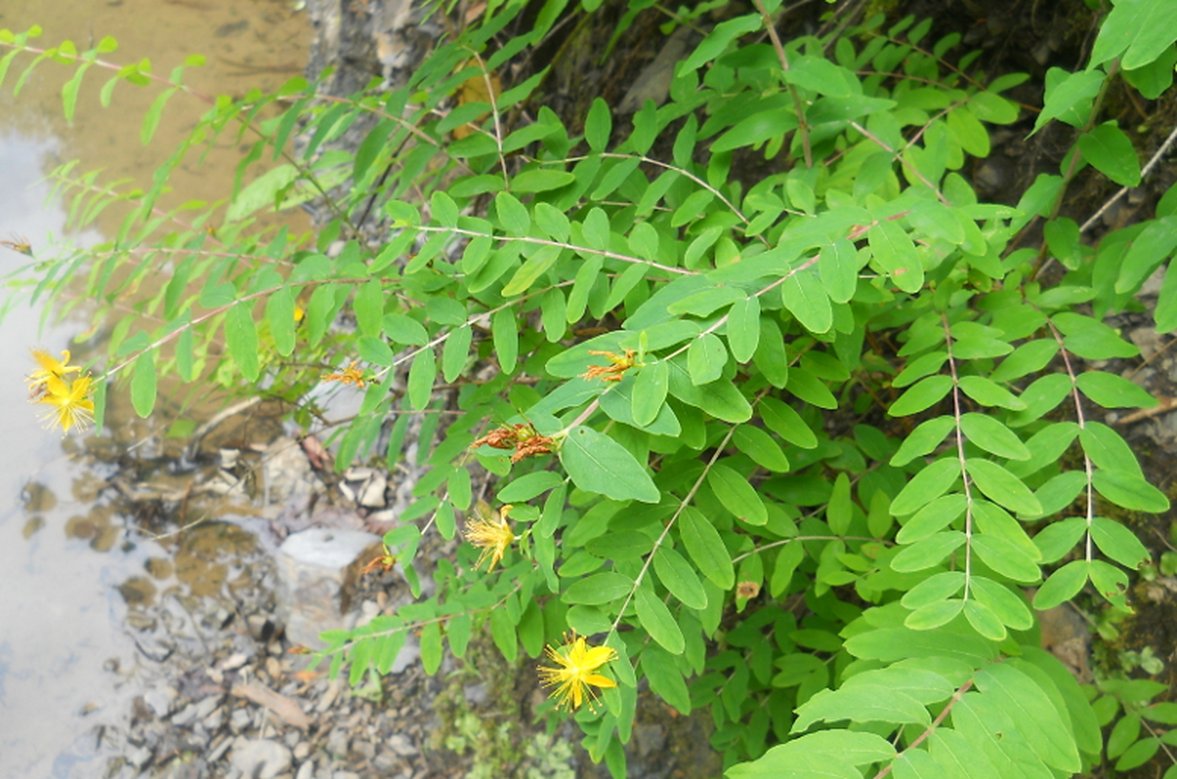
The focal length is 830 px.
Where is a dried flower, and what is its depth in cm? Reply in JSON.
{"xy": [517, 441], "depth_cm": 26.6}
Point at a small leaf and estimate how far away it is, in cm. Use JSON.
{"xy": [605, 467], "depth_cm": 25.4}
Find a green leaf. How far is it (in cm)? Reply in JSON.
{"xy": [861, 707], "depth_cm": 25.0}
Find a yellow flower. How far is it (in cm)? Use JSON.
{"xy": [576, 672], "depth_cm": 27.1}
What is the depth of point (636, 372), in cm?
27.6
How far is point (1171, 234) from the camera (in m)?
0.332
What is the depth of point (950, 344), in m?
0.369
